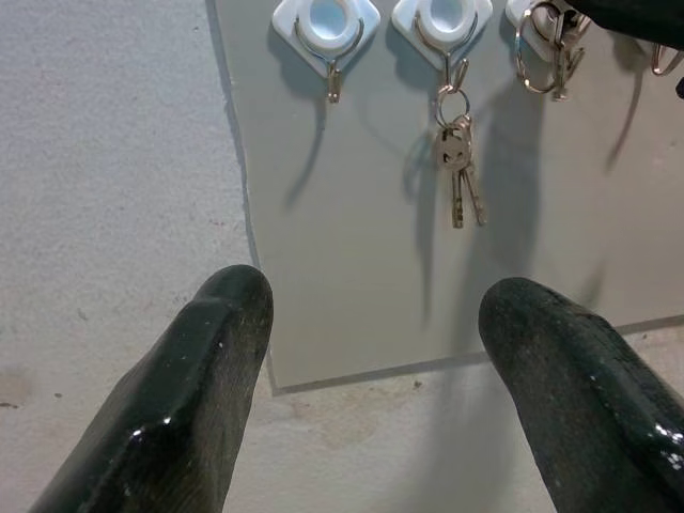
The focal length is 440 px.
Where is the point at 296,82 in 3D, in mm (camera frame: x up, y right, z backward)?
(93, -25, -226)

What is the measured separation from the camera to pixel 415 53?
0.229m

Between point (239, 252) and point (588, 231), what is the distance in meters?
0.221

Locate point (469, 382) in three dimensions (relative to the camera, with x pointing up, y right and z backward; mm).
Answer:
(-86, 89, -307)

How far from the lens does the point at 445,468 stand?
32.7cm

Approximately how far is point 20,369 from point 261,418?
14.5cm

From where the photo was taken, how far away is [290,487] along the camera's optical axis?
0.307m

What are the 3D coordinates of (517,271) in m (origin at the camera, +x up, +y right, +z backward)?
(-0.008, 0.112, -0.278)

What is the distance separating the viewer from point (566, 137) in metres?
0.256

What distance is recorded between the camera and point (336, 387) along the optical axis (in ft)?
0.947

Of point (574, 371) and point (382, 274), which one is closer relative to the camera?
point (574, 371)

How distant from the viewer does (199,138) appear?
0.753ft

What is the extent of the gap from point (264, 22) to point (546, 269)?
0.223m

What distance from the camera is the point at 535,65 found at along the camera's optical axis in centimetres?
24.0

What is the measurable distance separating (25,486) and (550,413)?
0.333 meters

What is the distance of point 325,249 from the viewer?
25.5cm

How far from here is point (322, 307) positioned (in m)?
0.266

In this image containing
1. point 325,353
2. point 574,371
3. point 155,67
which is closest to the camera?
point 574,371

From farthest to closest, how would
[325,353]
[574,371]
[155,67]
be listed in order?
1. [325,353]
2. [155,67]
3. [574,371]

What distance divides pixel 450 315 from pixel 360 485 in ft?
0.478

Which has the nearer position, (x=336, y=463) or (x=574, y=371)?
(x=574, y=371)

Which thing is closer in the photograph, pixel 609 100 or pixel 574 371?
pixel 574 371
